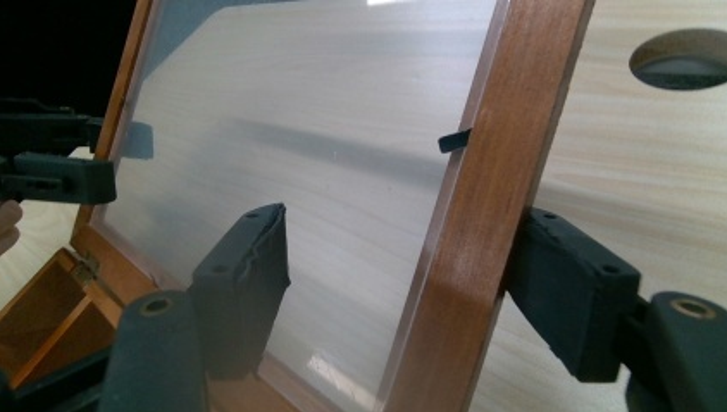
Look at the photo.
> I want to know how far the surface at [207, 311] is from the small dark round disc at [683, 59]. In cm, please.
roughly 26.7 cm
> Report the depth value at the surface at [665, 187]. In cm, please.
roughly 16.7 cm
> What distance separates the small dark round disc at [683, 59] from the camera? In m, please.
roughly 0.206 m
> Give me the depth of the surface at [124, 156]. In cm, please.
roughly 23.1 cm
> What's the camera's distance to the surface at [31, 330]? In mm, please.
roughly 225 mm
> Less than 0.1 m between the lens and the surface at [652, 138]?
no
